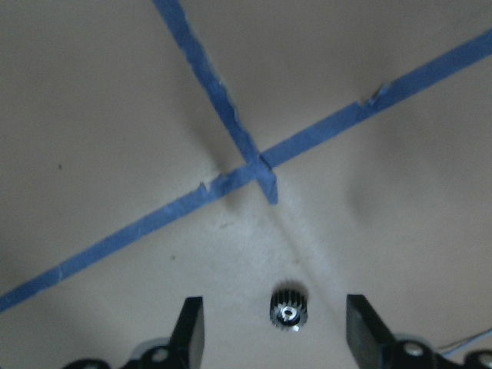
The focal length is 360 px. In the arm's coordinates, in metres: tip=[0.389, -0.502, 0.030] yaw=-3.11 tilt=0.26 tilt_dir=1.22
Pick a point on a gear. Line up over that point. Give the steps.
Gear: at (287, 304)
Where the gripper would land: (276, 265)
Gap right in the image ≈ 0.007 m
Gap up in the image ≈ -0.021 m
Image right, in the arm's axes = (cos(yaw), sin(yaw)) = (cos(-3.11), sin(-3.11)) = (-1.000, -0.032)
Image up, in the arm's axes = (-sin(yaw), cos(yaw)) = (0.032, -1.000)
Move = gap right × image right + gap up × image up = 0.007 × (-1.000, -0.032) + (-0.021) × (0.032, -1.000) = (-0.008, 0.021) m
New position = tip + move = (0.389, -0.502) + (-0.008, 0.021) = (0.381, -0.481) m
Distance to move = √((-0.008)² + 0.021²) = 0.022 m
Lined up before the move (within 0.02 m)? 0.022 ≥ 0.02, so no
